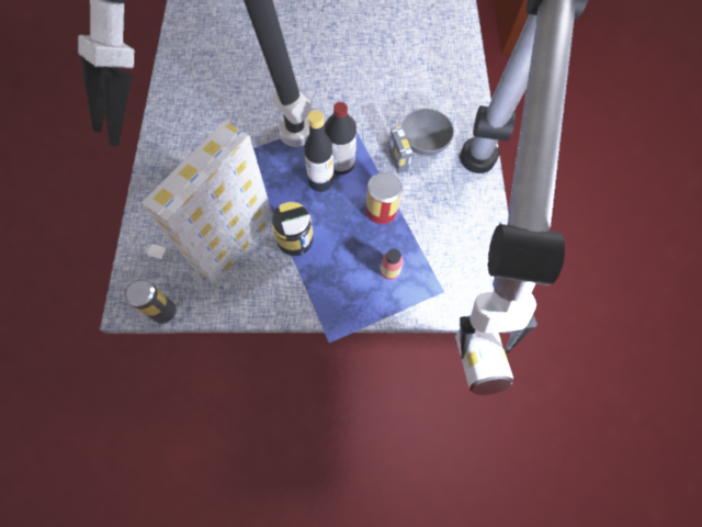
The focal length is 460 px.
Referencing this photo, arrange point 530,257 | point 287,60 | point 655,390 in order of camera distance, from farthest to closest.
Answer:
1. point 655,390
2. point 287,60
3. point 530,257

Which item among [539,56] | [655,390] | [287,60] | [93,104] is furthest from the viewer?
[655,390]

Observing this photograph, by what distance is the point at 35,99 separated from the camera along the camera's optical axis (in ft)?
6.599

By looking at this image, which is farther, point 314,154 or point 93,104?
point 314,154

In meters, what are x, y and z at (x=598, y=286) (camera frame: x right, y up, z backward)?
(0.926, -0.084, -1.729)

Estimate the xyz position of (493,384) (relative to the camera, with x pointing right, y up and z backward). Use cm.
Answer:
(23.7, -20.3, -77.2)

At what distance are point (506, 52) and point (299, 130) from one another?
148.3cm

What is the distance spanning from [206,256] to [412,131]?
1.961ft

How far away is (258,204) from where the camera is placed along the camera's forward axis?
96.8 cm

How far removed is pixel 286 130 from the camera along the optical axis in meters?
1.121

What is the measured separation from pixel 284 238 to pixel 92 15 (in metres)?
0.480

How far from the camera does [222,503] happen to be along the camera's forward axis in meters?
1.434

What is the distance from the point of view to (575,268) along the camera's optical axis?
5.755ft

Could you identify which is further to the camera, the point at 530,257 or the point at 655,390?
the point at 655,390

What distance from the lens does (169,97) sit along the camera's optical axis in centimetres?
119.8

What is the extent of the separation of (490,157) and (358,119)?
1.135 ft

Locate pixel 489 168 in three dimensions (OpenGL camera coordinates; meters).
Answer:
(0.334, 0.228, -1.111)

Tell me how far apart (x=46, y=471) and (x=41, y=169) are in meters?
1.159

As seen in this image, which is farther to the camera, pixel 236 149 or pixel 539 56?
pixel 236 149

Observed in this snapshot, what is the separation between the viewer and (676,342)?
5.423 feet

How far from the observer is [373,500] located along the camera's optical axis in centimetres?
144.5

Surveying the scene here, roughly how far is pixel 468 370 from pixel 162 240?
71.6 centimetres

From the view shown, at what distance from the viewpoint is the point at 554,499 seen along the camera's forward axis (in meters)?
1.455
